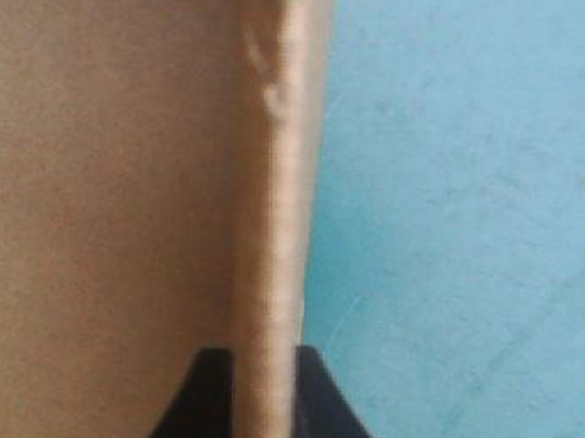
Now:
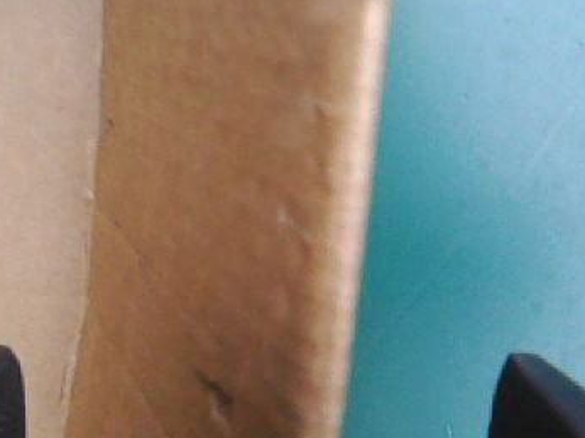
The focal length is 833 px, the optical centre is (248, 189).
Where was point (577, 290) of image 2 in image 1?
[349, 227]
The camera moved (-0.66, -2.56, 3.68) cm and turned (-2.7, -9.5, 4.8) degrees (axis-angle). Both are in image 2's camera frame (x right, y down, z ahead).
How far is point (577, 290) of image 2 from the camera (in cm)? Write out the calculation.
Match in image 1: (349, 227)
Lens distortion: small
With the camera's turn undone = (349, 227) rotated by (2.7, 9.5, -4.8) degrees = (494, 174)
Parallax in y = 174 - 290 = -116 px
Pixels from centre = 174 - 189 = -15 px
Depth = (focal length × move down - pixels from centre × move ahead) / parallax = (833 × (-2.56) - (-15) × 3.68) / (-116) = (-2132.48 - (-55.2)) / (-116) = -2077.28 / (-116) = 17.9 cm
